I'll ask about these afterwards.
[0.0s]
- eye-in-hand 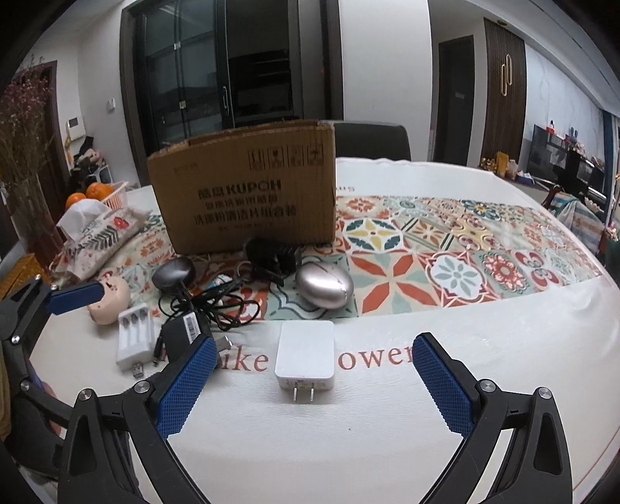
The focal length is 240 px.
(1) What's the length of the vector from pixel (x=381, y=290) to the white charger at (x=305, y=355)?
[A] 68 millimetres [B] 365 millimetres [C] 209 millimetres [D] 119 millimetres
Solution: D
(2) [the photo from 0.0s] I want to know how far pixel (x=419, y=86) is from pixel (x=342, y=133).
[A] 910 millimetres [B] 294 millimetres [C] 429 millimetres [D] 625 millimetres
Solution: A
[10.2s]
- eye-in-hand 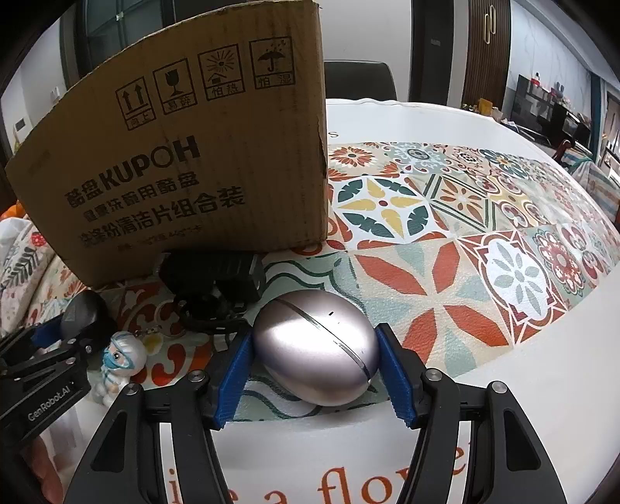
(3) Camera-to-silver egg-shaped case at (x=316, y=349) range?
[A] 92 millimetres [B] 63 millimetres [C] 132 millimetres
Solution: A
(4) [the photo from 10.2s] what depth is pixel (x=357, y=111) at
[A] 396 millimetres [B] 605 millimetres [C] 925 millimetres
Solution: A
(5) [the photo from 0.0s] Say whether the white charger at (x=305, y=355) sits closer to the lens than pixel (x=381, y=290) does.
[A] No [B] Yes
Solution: B
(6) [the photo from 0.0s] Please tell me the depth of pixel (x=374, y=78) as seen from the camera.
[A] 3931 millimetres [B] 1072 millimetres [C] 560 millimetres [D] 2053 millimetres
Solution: B
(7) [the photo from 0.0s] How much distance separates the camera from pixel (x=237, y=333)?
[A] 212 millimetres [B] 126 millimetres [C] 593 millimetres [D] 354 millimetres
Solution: A
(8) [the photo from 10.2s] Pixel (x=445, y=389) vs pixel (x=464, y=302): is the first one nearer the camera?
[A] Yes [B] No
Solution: A
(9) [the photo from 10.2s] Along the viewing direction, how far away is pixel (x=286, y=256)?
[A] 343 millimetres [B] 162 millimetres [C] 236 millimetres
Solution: B
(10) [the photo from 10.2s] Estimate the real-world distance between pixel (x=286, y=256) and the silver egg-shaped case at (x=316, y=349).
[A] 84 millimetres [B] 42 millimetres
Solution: A
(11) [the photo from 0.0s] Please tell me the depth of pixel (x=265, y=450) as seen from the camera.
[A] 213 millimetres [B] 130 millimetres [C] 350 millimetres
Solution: B
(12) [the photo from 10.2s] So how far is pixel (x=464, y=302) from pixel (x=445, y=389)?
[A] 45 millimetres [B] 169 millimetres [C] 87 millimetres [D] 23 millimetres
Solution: C
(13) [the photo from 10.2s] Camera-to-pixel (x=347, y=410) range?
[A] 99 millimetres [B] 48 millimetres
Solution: A
